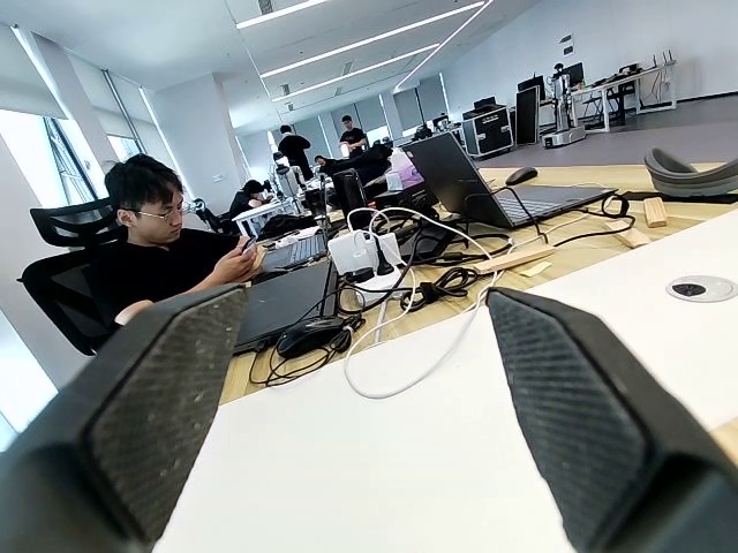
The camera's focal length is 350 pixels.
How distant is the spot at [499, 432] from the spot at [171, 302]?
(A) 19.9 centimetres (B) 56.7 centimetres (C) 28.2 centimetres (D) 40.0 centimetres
C
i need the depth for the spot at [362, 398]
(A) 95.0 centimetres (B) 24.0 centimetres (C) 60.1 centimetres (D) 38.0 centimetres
D
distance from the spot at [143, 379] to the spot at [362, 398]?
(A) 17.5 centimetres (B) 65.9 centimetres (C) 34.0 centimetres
C
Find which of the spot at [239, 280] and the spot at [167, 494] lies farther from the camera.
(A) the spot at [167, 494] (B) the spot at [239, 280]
B
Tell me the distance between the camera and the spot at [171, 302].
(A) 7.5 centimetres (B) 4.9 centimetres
A
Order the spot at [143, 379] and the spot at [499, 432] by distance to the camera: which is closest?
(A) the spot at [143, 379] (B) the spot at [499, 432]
A
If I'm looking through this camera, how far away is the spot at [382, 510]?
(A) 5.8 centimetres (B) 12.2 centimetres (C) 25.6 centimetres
C
